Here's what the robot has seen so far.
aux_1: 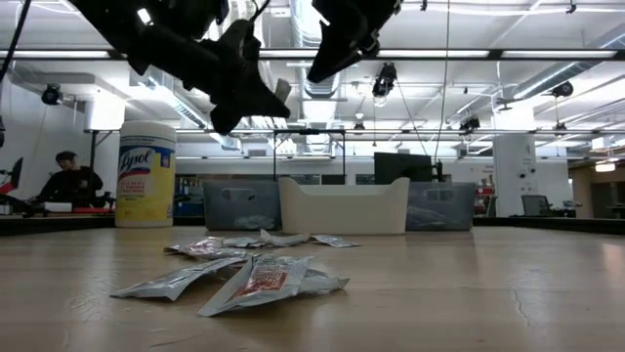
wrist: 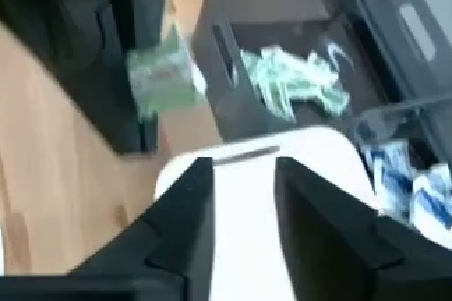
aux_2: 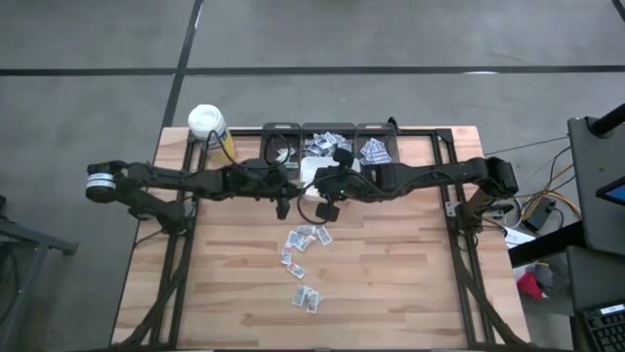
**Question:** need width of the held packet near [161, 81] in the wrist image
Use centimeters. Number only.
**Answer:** 2.3

